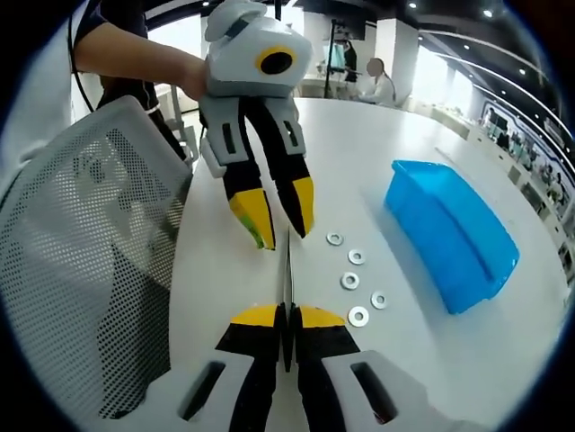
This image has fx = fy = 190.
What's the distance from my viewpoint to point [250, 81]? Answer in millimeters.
110 mm.

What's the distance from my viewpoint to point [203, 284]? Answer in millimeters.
134 mm.

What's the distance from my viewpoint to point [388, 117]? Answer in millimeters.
550 mm.

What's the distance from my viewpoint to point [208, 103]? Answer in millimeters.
115 mm.

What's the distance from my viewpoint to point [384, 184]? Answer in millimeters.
234 mm.

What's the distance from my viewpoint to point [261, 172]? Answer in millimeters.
244 mm.

